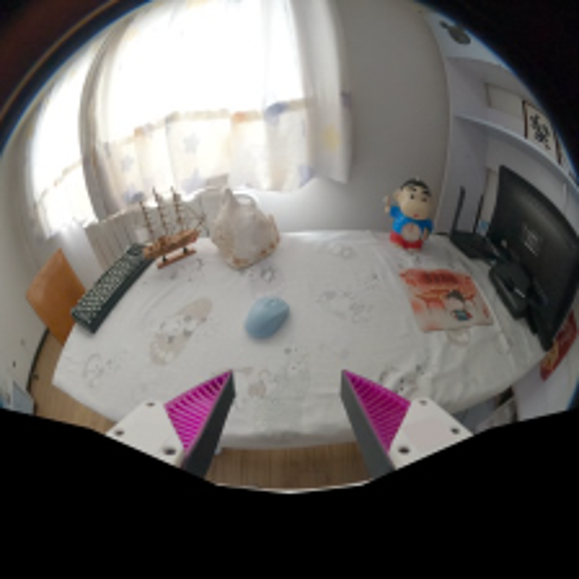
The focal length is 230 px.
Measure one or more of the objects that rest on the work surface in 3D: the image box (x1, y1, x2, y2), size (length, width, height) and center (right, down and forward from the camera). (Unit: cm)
blue computer mouse: [246, 297, 290, 339]; [8.7, 6.0, 3.1]; [-4.5, 5.4, 43.5] cm

